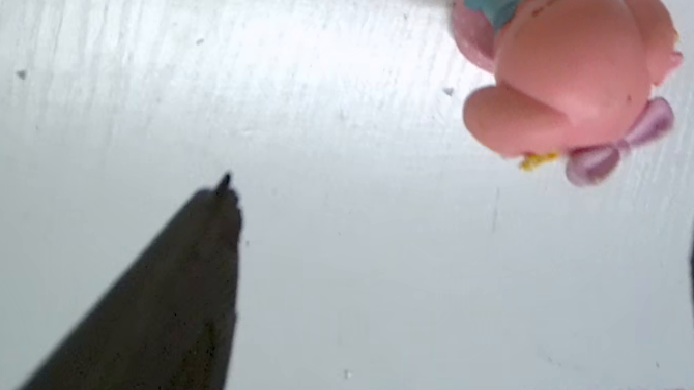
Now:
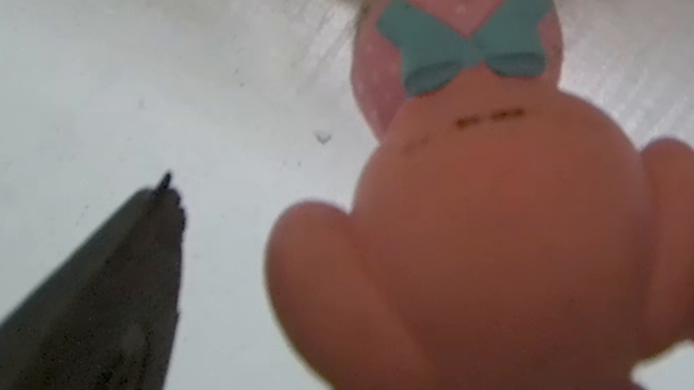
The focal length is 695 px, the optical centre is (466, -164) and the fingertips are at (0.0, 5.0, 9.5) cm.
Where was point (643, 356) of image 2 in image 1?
[654, 84]
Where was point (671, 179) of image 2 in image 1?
[641, 5]
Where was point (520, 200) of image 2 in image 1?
[572, 28]
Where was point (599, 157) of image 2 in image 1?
out of view
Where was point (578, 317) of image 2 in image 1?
[618, 78]
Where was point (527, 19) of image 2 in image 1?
out of view
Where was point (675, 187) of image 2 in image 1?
[645, 8]
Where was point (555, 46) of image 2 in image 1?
out of view
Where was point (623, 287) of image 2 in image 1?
[634, 57]
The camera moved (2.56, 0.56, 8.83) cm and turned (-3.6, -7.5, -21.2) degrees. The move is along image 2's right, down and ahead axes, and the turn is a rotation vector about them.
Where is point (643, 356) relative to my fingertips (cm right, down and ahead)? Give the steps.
Match in image 1: (654, 84)
Lens distortion: small
Without the rotation = (654, 84) rotated by (3.6, 7.5, 21.2) degrees = (650, 113)
Disparity in y = 113 - 356 = -243 px
Pixels from centre = 113 - (-164) = 277 px
Depth = (focal length * move down - pixels from centre * move ahead) / disparity = (695 * 0.56 - 277 * 8.83) / (-243) = (389.2 - 2445.91) / (-243) = -2056.71 / (-243) = 8.5 cm
Right of the camera ~ 2.2 cm
Down from the camera ~ 6.0 cm
From the fingertips = (right, down, depth) - fingertips = (2.2, 6.0, 8.5) - (0.0, 5.0, 9.5) = (2.2, 1.0, -1.0) cm
If I closed now, would that point be between the fingertips? maybe
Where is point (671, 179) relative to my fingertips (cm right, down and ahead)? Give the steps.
Match in image 1: (641, 5)
Lens distortion: small
Without the rotation = (641, 5) rotated by (3.6, 7.5, 21.2) degrees = (668, 35)
Disparity in y = 35 - 179 = -144 px
Pixels from centre = 35 - (-164) = 199 px
Depth = (focal length * move down - pixels from centre * move ahead) / disparity = (695 * 0.56 - 199 * 8.83) / (-144) = (389.2 - 1757.17) / (-144) = -1367.97 / (-144) = 9.5 cm
Right of the camera ~ 2.8 cm
Down from the camera ~ 4.4 cm
From the fingertips = (right, down, depth) - fingertips = (2.8, 4.4, 9.5) - (0.0, 5.0, 9.5) = (2.8, -0.6, 0.0) cm
If I closed now, would that point be between the fingertips? maybe
